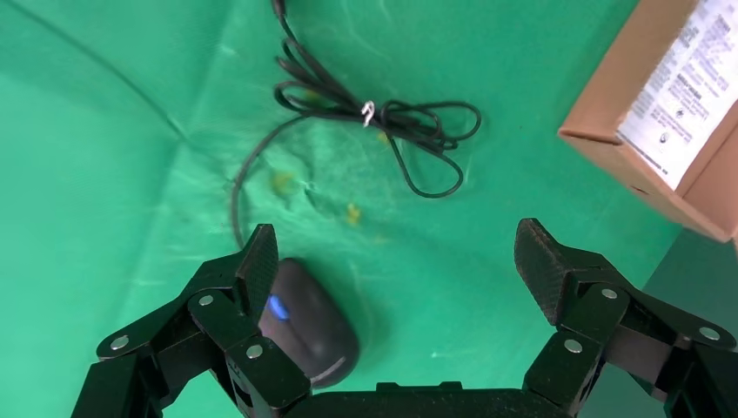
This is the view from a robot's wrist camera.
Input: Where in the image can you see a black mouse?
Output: (x=305, y=323)
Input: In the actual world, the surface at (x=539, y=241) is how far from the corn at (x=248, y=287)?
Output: I can't spot any corn.
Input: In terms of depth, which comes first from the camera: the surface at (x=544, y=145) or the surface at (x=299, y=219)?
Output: The surface at (x=299, y=219).
